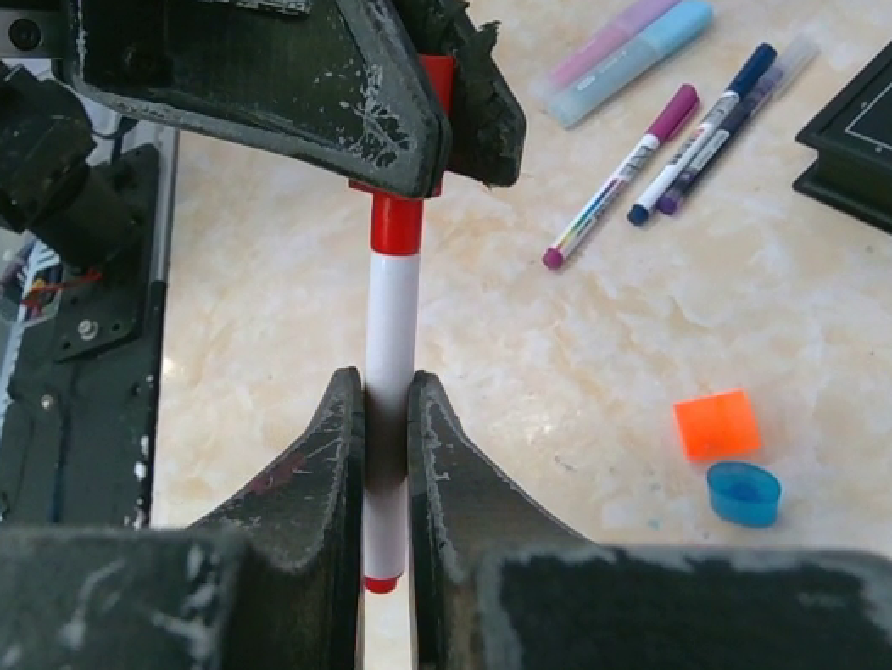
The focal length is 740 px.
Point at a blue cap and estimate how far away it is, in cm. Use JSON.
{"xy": [743, 489], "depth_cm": 28.3}
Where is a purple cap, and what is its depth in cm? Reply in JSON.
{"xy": [684, 100], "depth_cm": 42.5}
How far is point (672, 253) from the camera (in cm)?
38.3
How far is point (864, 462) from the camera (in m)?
0.297
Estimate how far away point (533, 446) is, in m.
0.352
